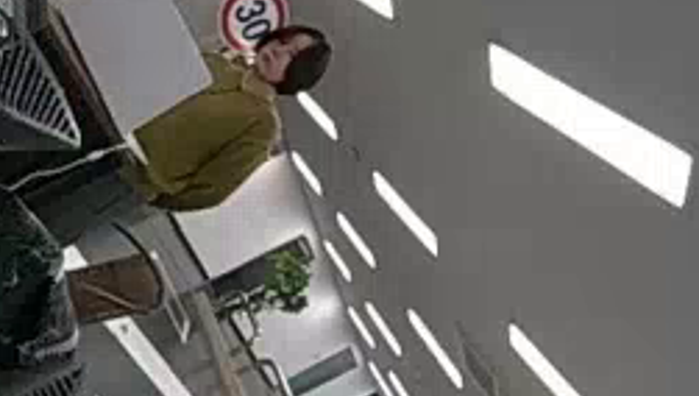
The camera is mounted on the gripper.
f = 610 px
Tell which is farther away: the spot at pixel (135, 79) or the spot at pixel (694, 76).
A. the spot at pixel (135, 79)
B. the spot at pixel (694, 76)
B
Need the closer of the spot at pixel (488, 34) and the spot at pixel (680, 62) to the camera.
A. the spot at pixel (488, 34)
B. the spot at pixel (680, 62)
B
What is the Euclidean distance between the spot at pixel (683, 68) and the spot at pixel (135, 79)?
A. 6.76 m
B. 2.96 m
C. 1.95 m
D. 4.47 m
C
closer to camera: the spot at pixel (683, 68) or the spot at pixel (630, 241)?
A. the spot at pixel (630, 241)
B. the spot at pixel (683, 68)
B
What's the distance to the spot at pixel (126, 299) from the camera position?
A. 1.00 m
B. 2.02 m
B
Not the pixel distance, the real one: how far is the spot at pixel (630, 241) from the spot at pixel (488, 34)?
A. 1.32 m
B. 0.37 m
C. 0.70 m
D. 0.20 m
A
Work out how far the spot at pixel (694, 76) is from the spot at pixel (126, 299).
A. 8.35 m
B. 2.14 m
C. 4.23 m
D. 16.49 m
B
